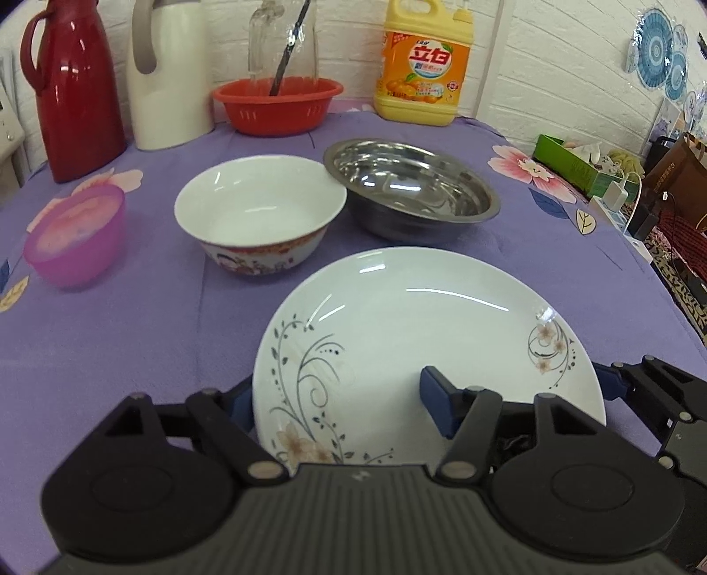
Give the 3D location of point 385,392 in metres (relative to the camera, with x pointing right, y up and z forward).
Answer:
(0.011, -0.051, 0.166)

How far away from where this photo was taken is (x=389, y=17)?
0.372m

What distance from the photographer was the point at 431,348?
17.8 cm

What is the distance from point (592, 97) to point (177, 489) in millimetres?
1067

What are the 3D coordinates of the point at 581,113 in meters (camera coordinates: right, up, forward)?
(0.604, 0.505, 0.669)

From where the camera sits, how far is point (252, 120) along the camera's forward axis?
0.364m

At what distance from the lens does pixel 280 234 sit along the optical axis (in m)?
0.230

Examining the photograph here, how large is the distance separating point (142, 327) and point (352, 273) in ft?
0.455

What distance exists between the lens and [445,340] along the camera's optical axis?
181 millimetres

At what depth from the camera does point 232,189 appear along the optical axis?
224mm

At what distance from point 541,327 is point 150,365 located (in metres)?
0.233

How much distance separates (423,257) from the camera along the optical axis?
0.190 meters

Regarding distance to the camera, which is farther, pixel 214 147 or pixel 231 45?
pixel 231 45

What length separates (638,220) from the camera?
1.499 feet

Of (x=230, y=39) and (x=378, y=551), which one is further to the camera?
(x=230, y=39)

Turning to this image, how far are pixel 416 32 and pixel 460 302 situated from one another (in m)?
0.442

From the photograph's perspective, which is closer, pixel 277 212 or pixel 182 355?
pixel 182 355

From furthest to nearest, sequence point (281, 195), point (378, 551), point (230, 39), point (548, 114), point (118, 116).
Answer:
point (548, 114)
point (230, 39)
point (118, 116)
point (281, 195)
point (378, 551)

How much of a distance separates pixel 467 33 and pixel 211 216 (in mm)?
485

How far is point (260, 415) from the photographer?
0.113m

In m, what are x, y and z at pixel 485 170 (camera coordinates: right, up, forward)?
(0.160, 0.165, 0.395)

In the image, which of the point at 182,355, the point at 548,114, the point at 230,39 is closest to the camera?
the point at 182,355

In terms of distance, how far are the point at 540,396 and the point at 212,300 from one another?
0.190 meters
